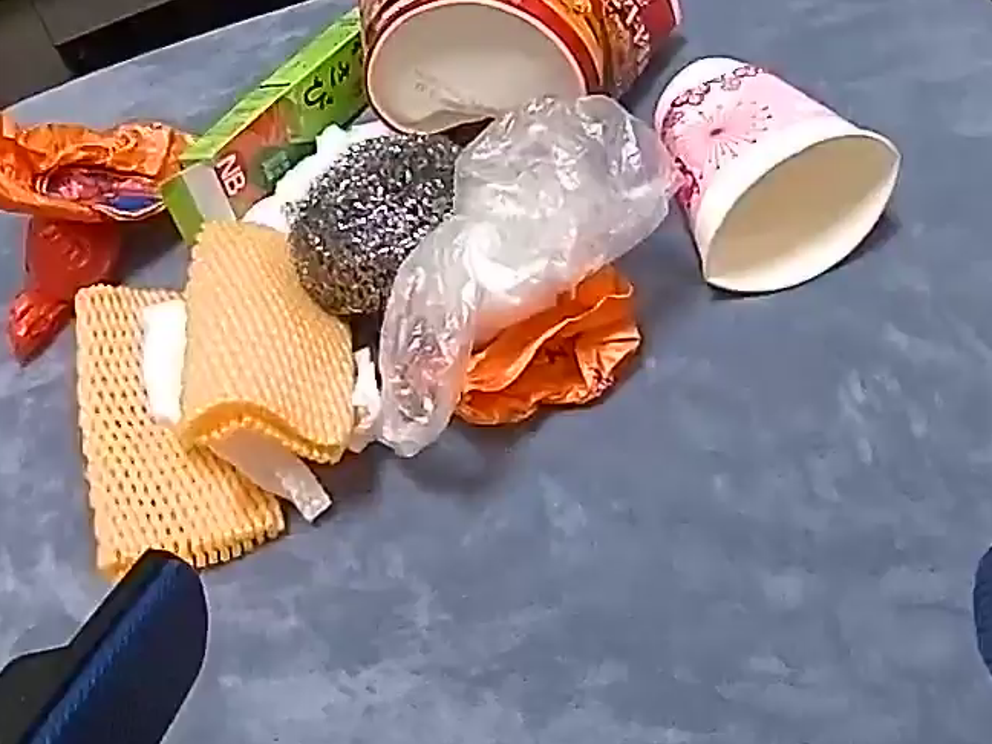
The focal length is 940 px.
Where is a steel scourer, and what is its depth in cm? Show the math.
Position in the image: (371, 221)
Opposite edges: (312, 298), (426, 135)
Size in pixels = √((426 - 312)² + (298 - 135)²) = 199 px
Actual size ≈ 7.6 cm
Distance = focal length × actual size / size in pixels = 940 × 7.6 / 199 = 35.9 cm
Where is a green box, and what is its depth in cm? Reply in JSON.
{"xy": [271, 121], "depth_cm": 42.9}
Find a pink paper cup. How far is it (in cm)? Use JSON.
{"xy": [769, 182], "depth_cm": 32.0}
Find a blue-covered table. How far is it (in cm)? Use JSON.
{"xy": [657, 730], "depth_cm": 23.1}
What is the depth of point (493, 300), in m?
0.290
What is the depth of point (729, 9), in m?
0.498
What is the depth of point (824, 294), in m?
0.336
